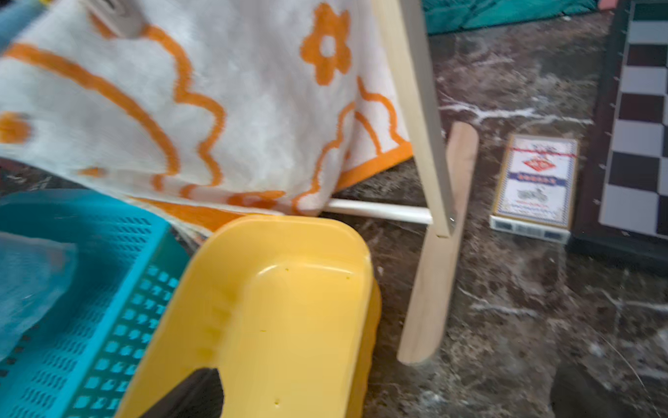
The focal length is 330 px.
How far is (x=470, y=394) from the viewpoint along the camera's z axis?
0.23 metres

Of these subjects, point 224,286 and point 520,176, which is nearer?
point 520,176

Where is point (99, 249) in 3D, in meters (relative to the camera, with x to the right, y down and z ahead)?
(-0.245, 0.039, 0.396)

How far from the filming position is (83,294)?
1.414 feet

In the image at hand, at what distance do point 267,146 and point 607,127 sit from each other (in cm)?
27.0

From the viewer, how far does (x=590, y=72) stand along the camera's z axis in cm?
30.3

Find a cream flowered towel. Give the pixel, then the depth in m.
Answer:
[220,68], 0.188 m

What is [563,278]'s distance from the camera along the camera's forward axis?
0.762 ft

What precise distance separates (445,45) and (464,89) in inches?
3.43

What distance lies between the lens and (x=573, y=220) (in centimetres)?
23.1

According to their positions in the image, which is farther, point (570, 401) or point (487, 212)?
point (487, 212)

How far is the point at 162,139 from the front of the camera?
191 millimetres

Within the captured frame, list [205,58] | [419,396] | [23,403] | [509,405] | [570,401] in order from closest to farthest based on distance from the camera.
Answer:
[570,401] → [205,58] → [509,405] → [419,396] → [23,403]

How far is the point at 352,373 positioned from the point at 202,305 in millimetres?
157

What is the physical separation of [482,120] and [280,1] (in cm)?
23.3

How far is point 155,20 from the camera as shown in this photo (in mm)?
164

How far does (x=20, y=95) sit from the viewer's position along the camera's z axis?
15.3 centimetres

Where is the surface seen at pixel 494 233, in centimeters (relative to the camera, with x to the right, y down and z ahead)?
(13.9, 1.9, 27.0)
